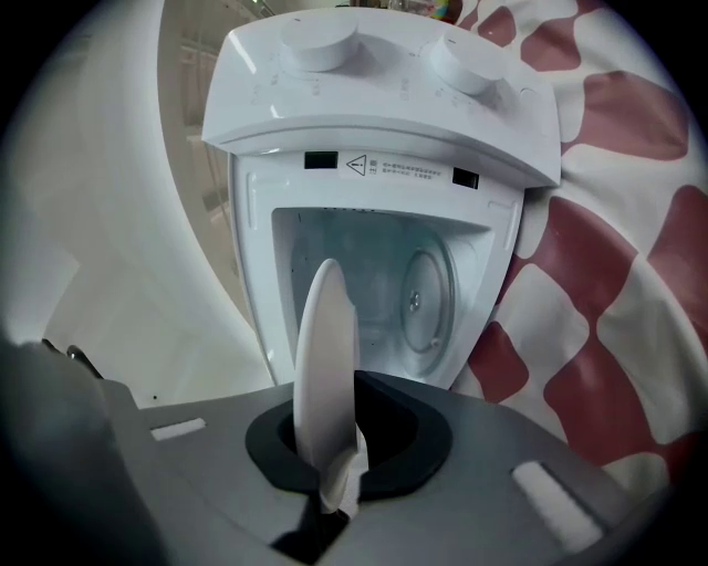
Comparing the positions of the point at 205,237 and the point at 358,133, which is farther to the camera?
the point at 205,237

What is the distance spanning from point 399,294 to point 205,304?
2.03 meters

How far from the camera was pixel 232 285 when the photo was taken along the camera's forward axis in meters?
1.47

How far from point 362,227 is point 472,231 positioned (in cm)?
24.9

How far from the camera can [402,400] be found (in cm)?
6.9

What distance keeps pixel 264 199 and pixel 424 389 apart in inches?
6.15

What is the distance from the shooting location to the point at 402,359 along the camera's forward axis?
308 mm

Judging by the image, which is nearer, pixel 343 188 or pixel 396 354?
pixel 343 188

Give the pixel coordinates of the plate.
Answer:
(326,355)

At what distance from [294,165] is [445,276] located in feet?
0.63

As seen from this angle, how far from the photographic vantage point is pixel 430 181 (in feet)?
0.32

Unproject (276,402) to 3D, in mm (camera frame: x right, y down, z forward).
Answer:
(-37, 54, 65)

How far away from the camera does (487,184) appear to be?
0.09 metres

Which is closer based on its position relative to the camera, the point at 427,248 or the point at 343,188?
the point at 343,188

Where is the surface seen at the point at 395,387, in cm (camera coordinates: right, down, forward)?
(2.2, 5.4, 8.2)

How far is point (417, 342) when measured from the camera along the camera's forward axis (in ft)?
0.85

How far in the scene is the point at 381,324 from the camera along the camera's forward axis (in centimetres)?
44.3

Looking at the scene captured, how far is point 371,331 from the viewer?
1.404 feet
